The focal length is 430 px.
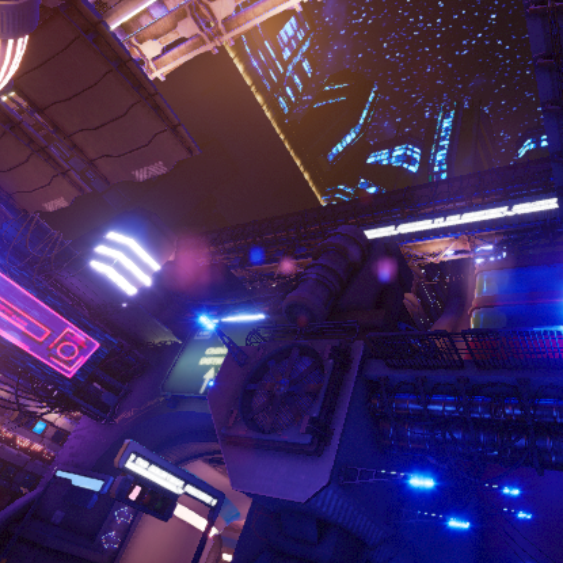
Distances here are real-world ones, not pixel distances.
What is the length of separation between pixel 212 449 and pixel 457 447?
19.9m

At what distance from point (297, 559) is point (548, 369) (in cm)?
1128

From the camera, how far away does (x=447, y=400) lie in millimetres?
15440

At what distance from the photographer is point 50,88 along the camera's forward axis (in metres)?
11.6

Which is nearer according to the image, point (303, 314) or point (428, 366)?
point (428, 366)

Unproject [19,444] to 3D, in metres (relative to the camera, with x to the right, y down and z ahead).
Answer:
(-26.07, 16.40, 47.97)

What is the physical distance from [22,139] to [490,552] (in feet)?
110

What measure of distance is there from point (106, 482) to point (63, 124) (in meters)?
19.5

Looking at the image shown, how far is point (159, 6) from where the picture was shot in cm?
1514

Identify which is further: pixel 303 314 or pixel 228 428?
pixel 303 314

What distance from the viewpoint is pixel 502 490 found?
29.2 metres

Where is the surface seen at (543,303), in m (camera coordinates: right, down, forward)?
(23.47, 1.94, 36.39)

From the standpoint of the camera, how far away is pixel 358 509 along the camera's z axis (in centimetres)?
1598

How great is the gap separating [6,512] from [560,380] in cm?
3192

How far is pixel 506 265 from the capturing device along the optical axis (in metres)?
41.2

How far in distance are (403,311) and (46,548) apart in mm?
25690

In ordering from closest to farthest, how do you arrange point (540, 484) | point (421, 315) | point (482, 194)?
point (540, 484) < point (482, 194) < point (421, 315)

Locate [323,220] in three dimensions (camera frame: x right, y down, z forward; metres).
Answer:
(6.23, -8.64, 60.43)

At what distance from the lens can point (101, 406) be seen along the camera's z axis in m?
31.4

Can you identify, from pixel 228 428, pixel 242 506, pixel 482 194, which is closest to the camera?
pixel 228 428

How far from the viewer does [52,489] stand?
99.3 ft

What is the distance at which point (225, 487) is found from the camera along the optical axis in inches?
1446

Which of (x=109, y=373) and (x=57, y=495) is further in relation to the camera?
(x=109, y=373)
